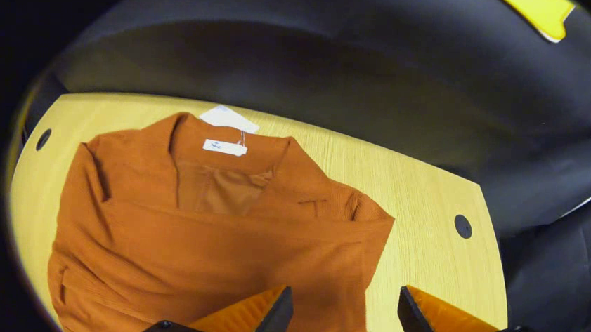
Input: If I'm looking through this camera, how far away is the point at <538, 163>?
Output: Around 28.5 centimeters.
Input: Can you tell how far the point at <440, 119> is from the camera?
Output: Around 30.1 centimeters.
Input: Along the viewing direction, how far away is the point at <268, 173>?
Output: Around 31.3 centimeters.
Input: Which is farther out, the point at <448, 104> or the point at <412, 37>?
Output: The point at <448, 104>.
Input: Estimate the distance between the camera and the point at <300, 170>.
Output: Around 31.3 centimeters.
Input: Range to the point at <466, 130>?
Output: Around 30.3 centimeters.
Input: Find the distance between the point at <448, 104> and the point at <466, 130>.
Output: Around 8.6 centimeters.
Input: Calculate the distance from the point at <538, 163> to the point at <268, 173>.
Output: Around 57.7 centimeters.
